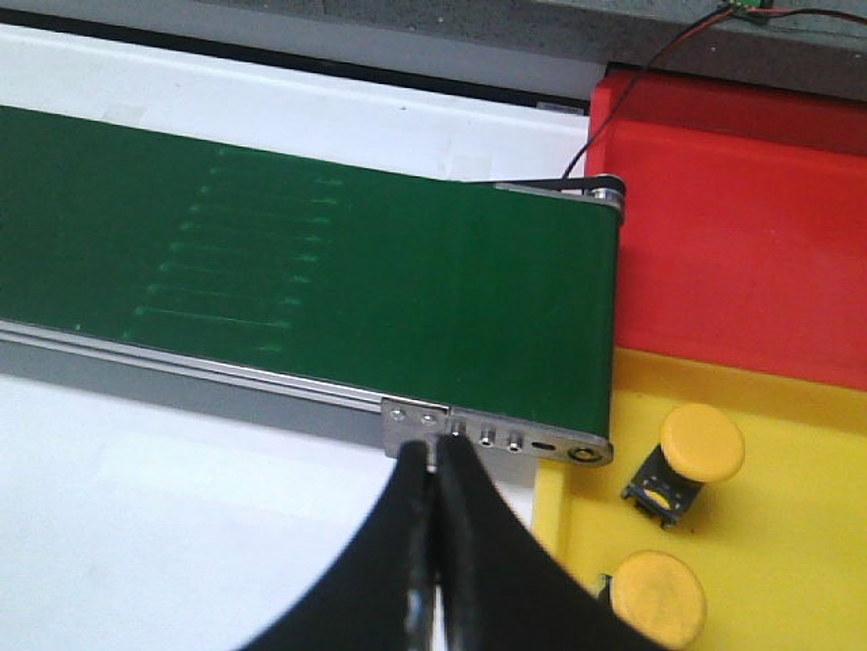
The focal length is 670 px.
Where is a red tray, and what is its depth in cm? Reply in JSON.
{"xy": [741, 271], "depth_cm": 46.2}
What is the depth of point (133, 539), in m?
0.354
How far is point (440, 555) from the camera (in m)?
0.091
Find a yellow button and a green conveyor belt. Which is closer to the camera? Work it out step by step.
Yellow button: pixel (702, 444), depth ≈ 30.8 cm
Green conveyor belt: pixel (447, 292), depth ≈ 36.2 cm
Comparison: 30.8 < 36.2
Closer: yellow button
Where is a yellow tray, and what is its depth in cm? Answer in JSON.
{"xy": [772, 539], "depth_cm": 36.0}
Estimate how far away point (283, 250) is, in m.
0.374
